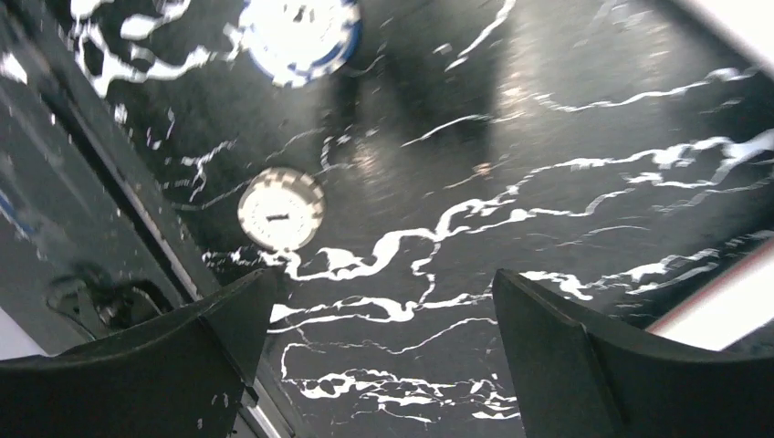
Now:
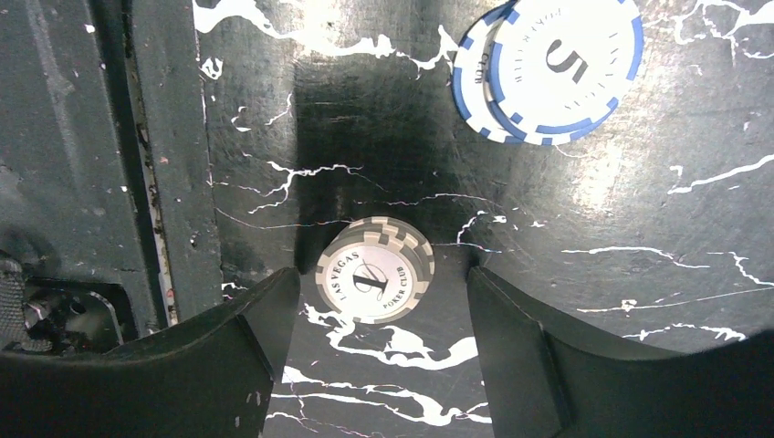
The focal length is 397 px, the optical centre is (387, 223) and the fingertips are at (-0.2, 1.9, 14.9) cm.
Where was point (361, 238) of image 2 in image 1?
[253, 188]
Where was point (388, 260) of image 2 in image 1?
[279, 197]
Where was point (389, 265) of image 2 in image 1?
[282, 201]
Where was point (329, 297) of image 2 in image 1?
[260, 239]
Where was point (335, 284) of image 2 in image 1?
[258, 227]
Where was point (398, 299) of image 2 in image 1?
[303, 223]
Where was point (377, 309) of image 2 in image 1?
[296, 236]
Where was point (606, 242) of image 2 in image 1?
[430, 125]
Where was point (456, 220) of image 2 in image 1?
[315, 151]
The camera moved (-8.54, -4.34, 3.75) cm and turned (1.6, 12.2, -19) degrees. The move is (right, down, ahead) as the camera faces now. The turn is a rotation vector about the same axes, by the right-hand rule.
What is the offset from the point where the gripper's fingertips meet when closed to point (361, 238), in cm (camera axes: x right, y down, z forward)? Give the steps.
In image 1: (253, 188)
Lens distortion: small
With the camera's turn undone = (253, 188) rotated by (-1.6, -12.2, 19) degrees = (172, 136)
Shift in x = 172 - 361 = -189 px
Pixels from centre = 172 - 387 = -215 px
Depth = (focal length * move right - pixels from centre * move ahead) / shift = (397 * (-8.54) - (-215) * 3.75) / (-189) = (-3390.38 - (-806.25)) / (-189) = -2584.13 / (-189) = 13.7 cm
Right of the camera = (x - centre x) * depth / focal length = (361 - 387) * 13.7 / 397 = -0.9 cm
Down from the camera = (y - centre y) * depth / focal length = (238 - 223) * 13.7 / 397 = 0.5 cm
Offset = (right, down, depth) - fingertips = (-0.9, 0.5, 13.7) - (-0.2, 1.9, 14.9) = (-0.7, -1.4, -1.2) cm
Would the fingertips close on that exact spot? no
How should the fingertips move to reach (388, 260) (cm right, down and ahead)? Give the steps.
In image 1: (279, 197)
Lens distortion: small
With the camera's turn undone = (279, 197) rotated by (-1.6, -12.2, 19) degrees = (197, 155)
Shift in x = 197 - 388 = -191 px
Pixels from centre = 197 - 387 = -190 px
Depth = (focal length * move right - pixels from centre * move ahead) / shift = (397 * (-8.54) - (-190) * 3.75) / (-191) = (-3390.38 - (-712.5)) / (-191) = -2677.88 / (-191) = 14.0 cm
Right of the camera = (x - centre x) * depth / focal length = (388 - 387) * 14.0 / 397 = 0.0 cm
Down from the camera = (y - centre y) * depth / focal length = (260 - 223) * 14.0 / 397 = 1.3 cm
Offset = (right, down, depth) - fingertips = (0.0, 1.3, 14.0) - (-0.2, 1.9, 14.9) = (0.2, -0.6, -0.9) cm
Would the fingertips close on that exact spot? maybe
